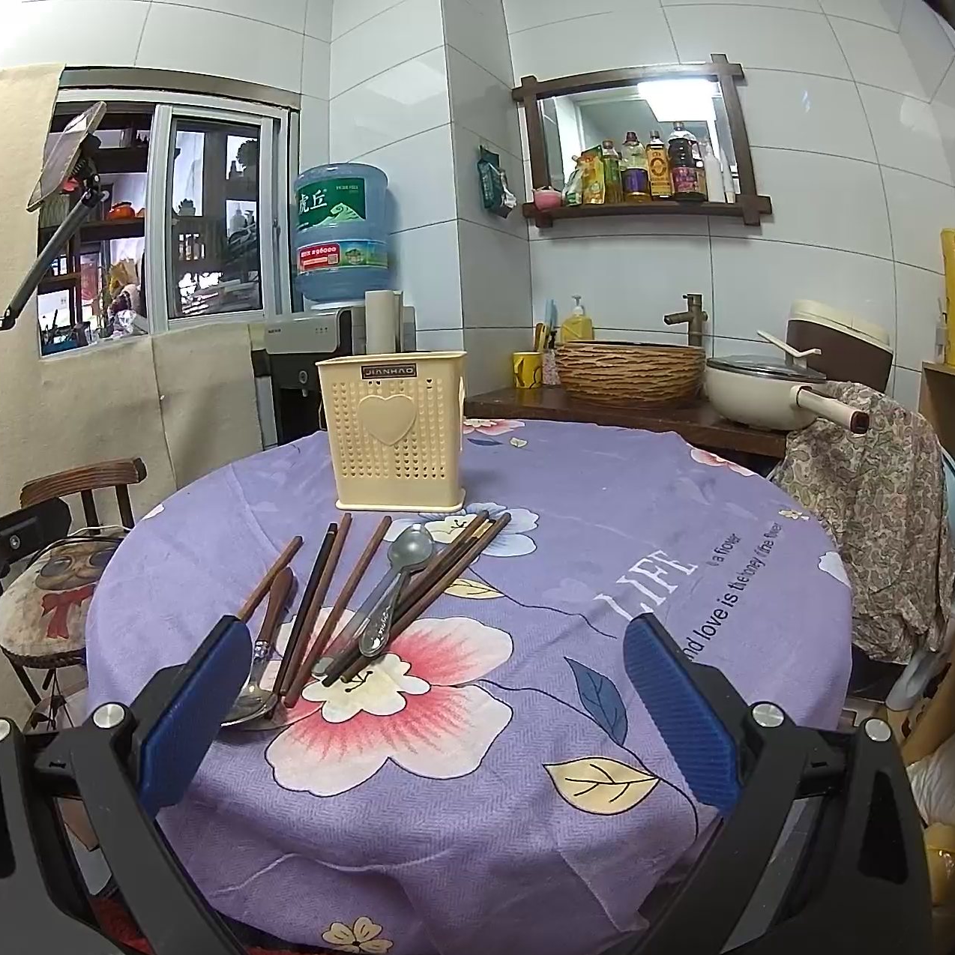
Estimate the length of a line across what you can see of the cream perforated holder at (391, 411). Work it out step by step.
Physical size ~ 13.3 cm
Edge pixels: (328, 432), (460, 432)
Size in the image = 460 - 328 = 132 px
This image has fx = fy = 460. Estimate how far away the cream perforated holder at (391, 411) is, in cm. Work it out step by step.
Distance from the camera = focal length * physical size / size in the image = 460 * 13.3 / 132 = 46.3 cm
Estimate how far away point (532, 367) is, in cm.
131.8
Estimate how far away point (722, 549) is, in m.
0.337
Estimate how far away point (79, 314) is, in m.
0.903
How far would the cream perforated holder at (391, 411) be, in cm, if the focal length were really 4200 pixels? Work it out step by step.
Distance from the camera = focal length * physical size / size in the image = 4200 * 13.3 / 132 = 423.2 cm
